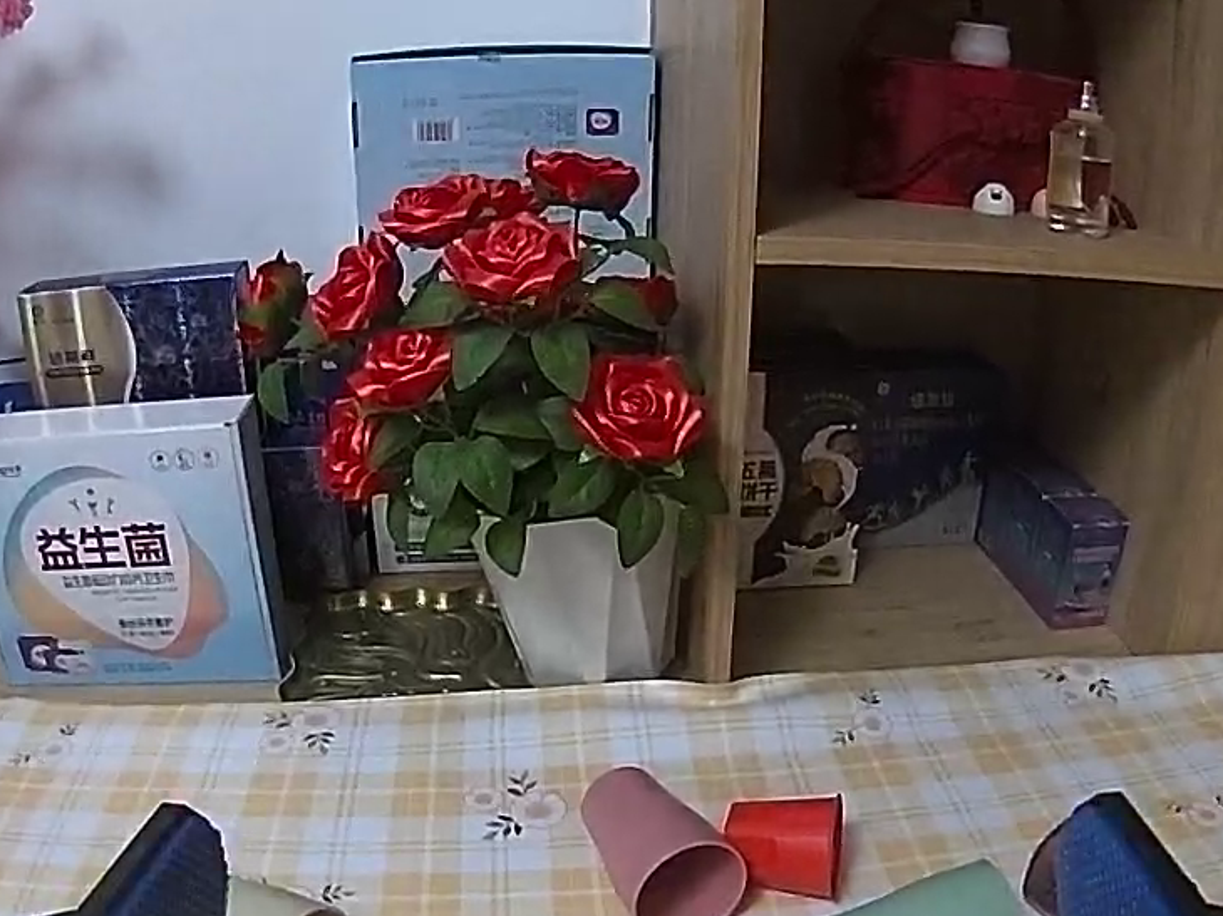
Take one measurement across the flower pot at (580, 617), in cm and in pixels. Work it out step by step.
True size ≈ 13.1 cm
Edges: (499, 607), (673, 592)
Apparent size = √((673 − 499)² + (607 − 592)²) = 175 px
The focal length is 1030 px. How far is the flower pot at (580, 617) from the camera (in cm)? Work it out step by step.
Distance from the camera = focal length × true size / apparent size = 1030 × 13.1 / 175 = 77.1 cm
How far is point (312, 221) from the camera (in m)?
0.954
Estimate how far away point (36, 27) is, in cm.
83.0
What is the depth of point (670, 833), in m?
0.552
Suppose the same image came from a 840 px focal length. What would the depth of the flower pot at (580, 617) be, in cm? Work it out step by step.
Distance from the camera = focal length × true size / apparent size = 840 × 13.1 / 175 = 62.9 cm
